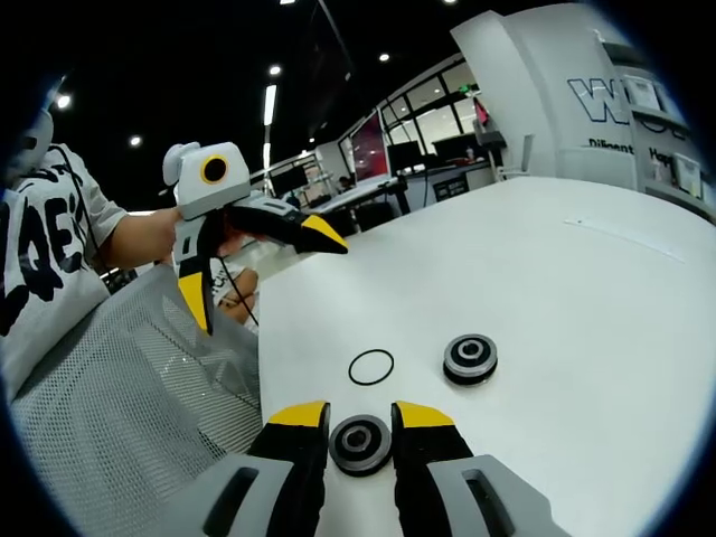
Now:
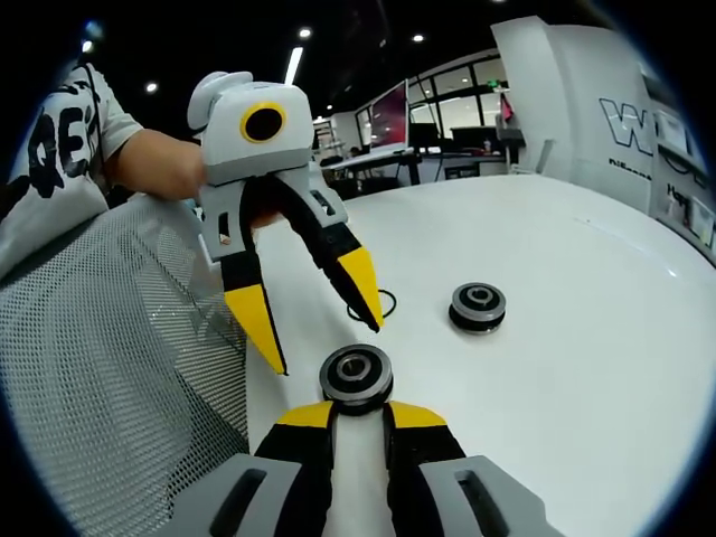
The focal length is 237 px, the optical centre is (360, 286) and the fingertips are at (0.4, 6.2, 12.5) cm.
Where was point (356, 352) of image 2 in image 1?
[358, 424]
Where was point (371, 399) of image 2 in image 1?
[373, 465]
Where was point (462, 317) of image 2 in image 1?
[456, 375]
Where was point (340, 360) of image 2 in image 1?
[345, 432]
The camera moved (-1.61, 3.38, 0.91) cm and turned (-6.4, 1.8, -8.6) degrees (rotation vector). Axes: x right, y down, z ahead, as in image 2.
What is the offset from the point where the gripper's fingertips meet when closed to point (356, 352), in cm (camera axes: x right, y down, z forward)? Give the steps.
Match in image 1: (358, 424)
Lens distortion: too large to triangulate
Estimated depth ≈ 13.8 cm
Right of the camera ≈ -0.2 cm
Down from the camera ≈ 4.0 cm
Offset = (right, down, depth) - fingertips = (-0.2, 4.0, 13.8) - (0.4, 6.2, 12.5) = (-0.6, -2.2, 1.3) cm
If I closed now, would that point be between the fingertips? no
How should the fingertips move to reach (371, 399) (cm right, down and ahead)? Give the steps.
Match in image 1: (373, 465)
Lens distortion: too large to triangulate
Estimated depth ≈ 11.3 cm
Right of the camera ≈ 0.6 cm
Down from the camera ≈ 5.9 cm
Offset = (right, down, depth) - fingertips = (0.6, 5.9, 11.3) - (0.4, 6.2, 12.5) = (0.2, -0.3, -1.2) cm
If I closed now, would that point be between the fingertips? yes
